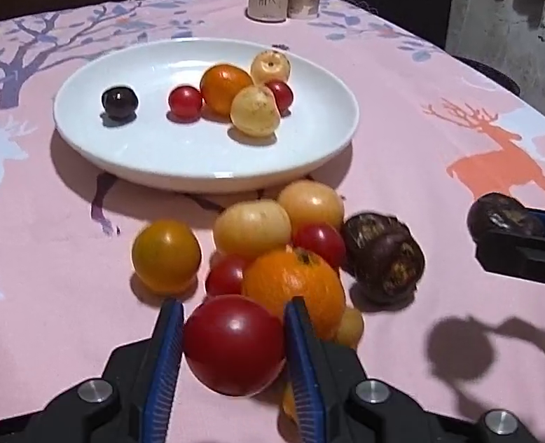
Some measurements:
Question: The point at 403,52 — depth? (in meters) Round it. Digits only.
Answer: 0.59

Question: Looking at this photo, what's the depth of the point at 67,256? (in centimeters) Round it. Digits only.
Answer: 24

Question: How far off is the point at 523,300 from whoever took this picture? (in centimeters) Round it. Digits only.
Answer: 25

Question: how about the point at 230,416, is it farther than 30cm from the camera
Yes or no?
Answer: no

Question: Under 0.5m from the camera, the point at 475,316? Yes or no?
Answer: yes

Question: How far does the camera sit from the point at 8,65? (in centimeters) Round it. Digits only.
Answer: 44

